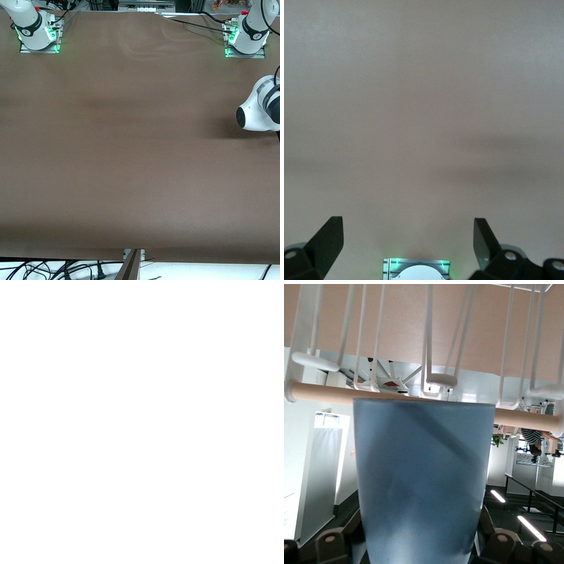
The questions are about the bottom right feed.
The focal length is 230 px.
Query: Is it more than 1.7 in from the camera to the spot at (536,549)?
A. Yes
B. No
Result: A
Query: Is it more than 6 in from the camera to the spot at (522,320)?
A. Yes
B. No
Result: A
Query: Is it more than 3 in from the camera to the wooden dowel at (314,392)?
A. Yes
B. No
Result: A
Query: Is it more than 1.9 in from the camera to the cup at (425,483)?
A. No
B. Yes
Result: B
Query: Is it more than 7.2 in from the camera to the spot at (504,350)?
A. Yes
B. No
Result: A
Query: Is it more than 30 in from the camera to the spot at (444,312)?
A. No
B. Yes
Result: A
